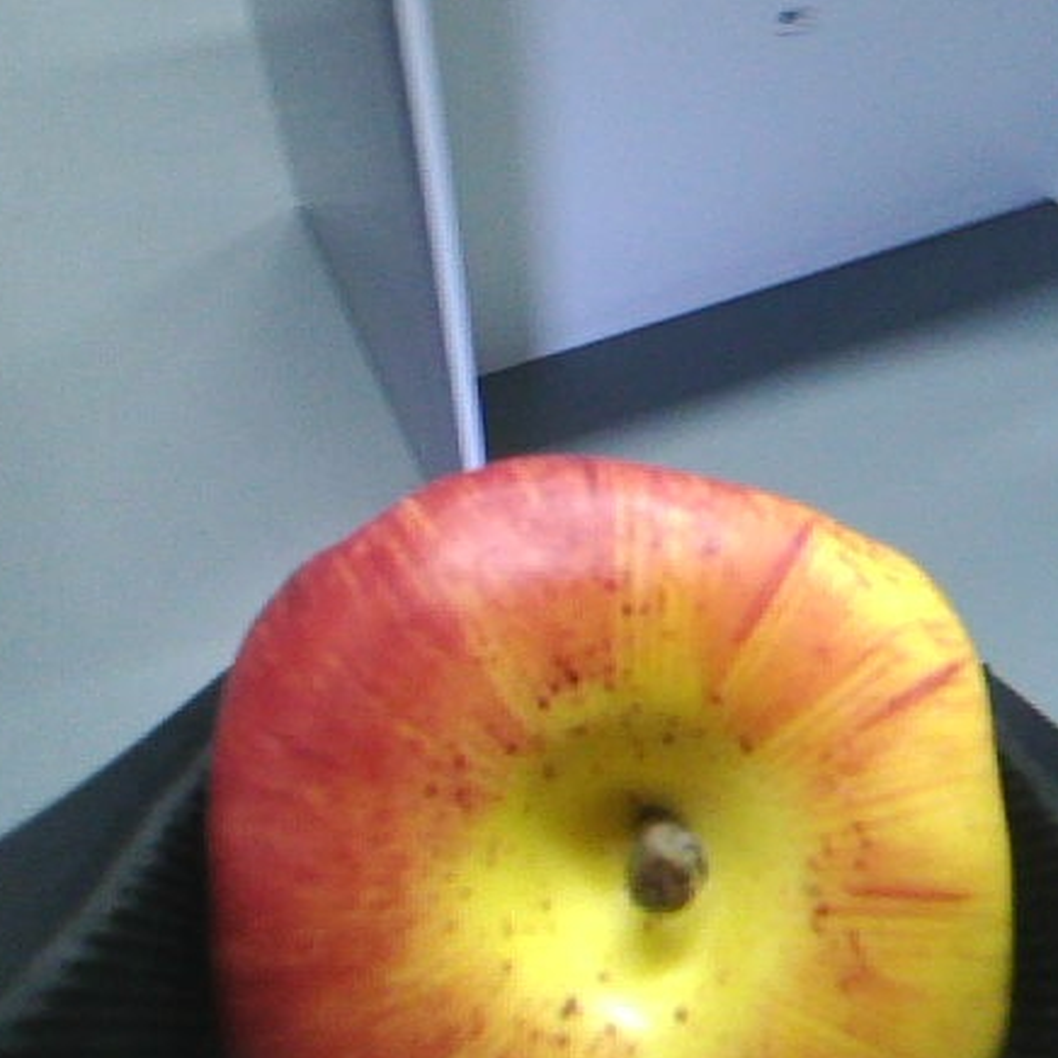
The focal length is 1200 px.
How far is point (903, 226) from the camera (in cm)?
184.1
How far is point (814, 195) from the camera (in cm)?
169.7
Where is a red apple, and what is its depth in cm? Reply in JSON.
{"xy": [612, 775], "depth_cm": 8.9}
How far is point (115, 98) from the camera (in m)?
2.07
